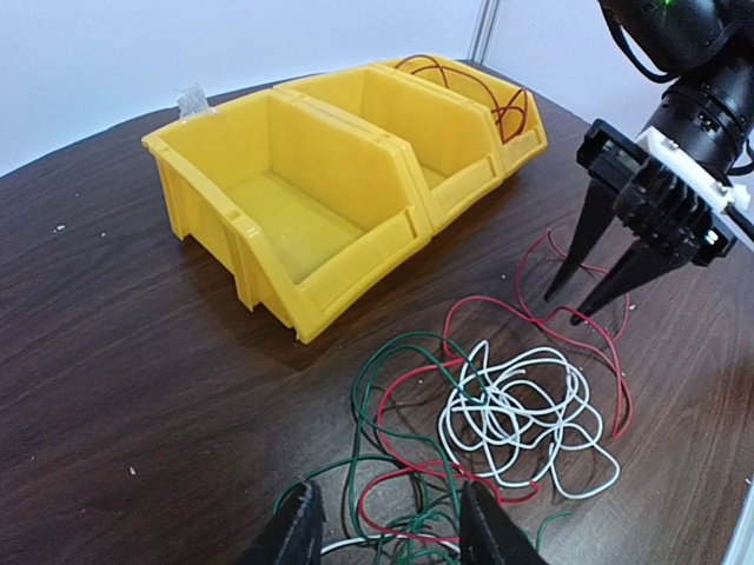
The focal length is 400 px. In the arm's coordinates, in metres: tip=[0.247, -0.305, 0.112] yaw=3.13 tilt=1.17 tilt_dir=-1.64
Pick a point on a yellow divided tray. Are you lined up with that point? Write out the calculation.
Yellow divided tray: pixel (312, 183)
Where the gripper would land if lowered vertically: (359, 541)
Gap right in the image ≈ -0.054 m
Gap up in the image ≈ 0.248 m
Image right, in the arm's axes = (cos(yaw), sin(yaw)) = (cos(3.13), sin(3.13)) = (-1.000, 0.012)
Image up, in the arm's axes = (-sin(yaw), cos(yaw)) = (-0.012, -1.000)
Move = gap right * image right + gap up * image up = -0.054 * (-1.000, 0.012) + 0.248 * (-0.012, -1.000) = (0.051, -0.249) m
Goal = tip + move = (0.247, -0.305) + (0.051, -0.249) = (0.298, -0.554) m
Length of the move = sqrt(0.051^2 + (-0.249)^2) = 0.254 m
Lined up (within 0.02 m)? 0.254 >= 0.02, so no
